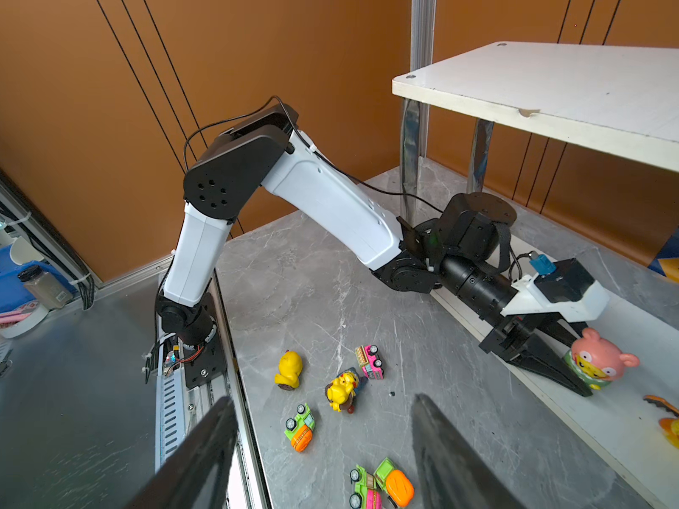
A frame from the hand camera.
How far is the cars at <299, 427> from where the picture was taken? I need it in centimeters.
40.0 cm

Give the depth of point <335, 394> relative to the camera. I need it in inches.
16.0 in

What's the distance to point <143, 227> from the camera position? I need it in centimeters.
69.4 cm

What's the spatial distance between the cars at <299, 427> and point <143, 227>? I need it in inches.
23.8 in

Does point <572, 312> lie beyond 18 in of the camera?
Nope

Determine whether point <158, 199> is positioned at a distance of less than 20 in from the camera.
Nope

